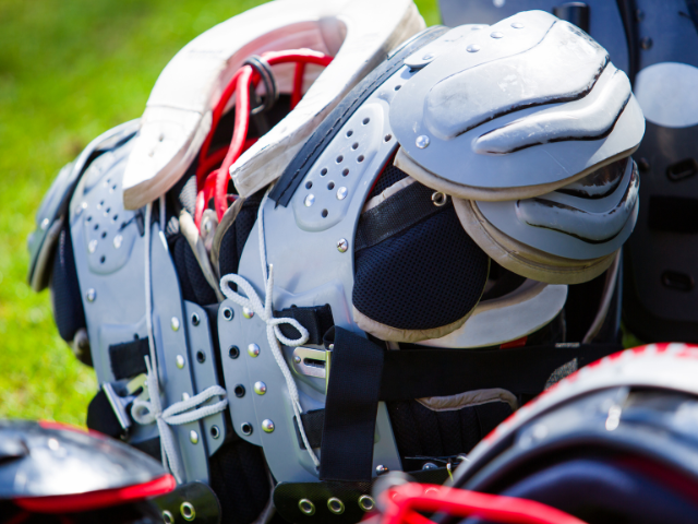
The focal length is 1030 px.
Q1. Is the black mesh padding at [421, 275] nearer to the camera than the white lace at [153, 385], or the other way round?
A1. black mesh padding

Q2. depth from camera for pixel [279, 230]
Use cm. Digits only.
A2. 75.7

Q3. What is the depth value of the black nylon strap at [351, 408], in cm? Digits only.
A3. 72.8

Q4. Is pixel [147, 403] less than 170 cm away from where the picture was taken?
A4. Yep

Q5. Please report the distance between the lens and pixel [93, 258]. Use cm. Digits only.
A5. 86.6

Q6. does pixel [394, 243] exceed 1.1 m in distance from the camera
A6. Nope

